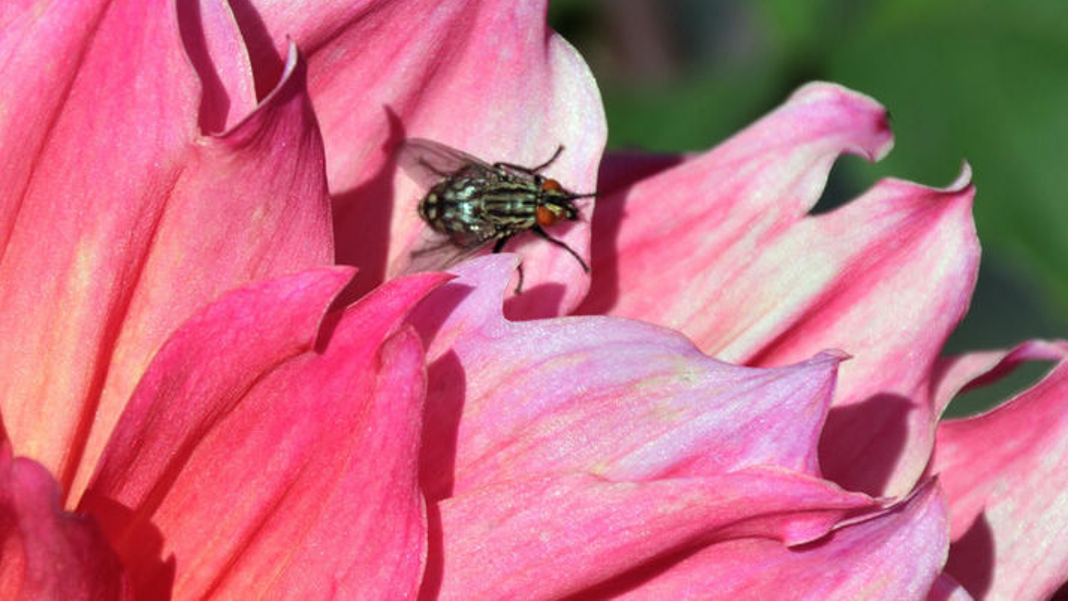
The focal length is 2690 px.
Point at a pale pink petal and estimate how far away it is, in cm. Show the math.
Pixel: (225, 232)
Endpoints: (69, 495), (304, 71)
Apparent size = sqrt((304 - 69)^2 + (495 - 71)^2) = 485 px
Real size: about 2.8 cm
Distance = focal length * real size / apparent size = 2690 * 2.8 / 485 = 15.5 cm
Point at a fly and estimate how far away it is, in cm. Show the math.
Pixel: (483, 202)
Endpoints: (403, 168), (579, 219)
Apparent size = sqrt((579 - 403)^2 + (219 - 168)^2) = 183 px
Real size: about 1.3 cm
Distance = focal length * real size / apparent size = 2690 * 1.3 / 183 = 19.1 cm
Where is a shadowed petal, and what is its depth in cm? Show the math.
Pixel: (597, 396)
Endpoints: (430, 378), (820, 425)
Apparent size = sqrt((820 - 430)^2 + (425 - 378)^2) = 393 px
Real size: about 2.3 cm
Distance = focal length * real size / apparent size = 2690 * 2.3 / 393 = 15.7 cm
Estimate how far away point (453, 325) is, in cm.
15.8
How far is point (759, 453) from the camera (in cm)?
15.5
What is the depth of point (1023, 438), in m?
0.172
